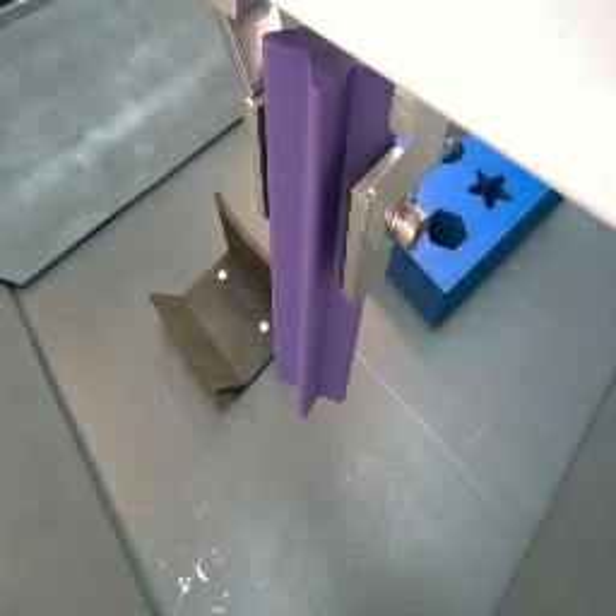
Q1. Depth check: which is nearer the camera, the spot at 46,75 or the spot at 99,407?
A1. the spot at 99,407

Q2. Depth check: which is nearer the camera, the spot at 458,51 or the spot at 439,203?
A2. the spot at 458,51

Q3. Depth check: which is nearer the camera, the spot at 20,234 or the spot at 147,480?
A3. the spot at 147,480

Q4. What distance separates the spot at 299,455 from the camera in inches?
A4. 13.7in

